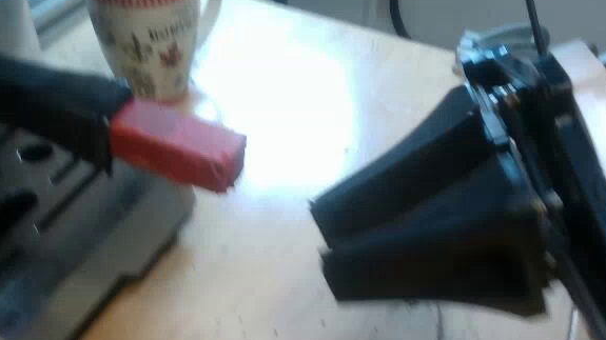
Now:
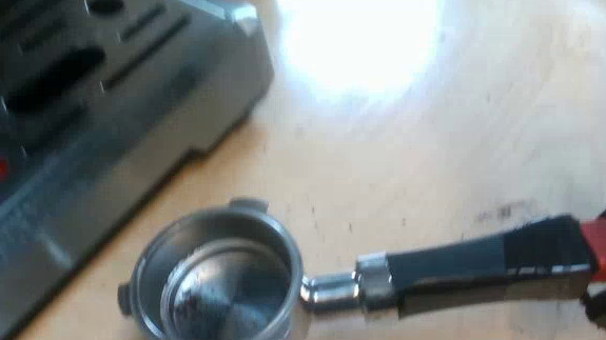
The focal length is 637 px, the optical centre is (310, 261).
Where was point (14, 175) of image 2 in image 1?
out of view
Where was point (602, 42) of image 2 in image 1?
hidden
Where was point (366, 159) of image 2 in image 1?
[286, 268]
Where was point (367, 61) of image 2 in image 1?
[281, 179]
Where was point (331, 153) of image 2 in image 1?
[254, 265]
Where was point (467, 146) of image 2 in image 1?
hidden
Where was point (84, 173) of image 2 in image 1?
[22, 310]
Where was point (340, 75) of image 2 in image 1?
[258, 193]
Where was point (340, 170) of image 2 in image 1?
[263, 279]
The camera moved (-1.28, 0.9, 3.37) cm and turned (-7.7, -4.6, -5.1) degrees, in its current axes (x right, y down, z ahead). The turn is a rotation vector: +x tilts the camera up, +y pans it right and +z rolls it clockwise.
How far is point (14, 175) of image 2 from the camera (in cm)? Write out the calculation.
Match in image 1: out of view, so can't triangulate
Depth ≈ 25.9 cm
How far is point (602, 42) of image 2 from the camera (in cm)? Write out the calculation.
Match in image 1: hidden, so can't triangulate
Depth ≈ 44.4 cm
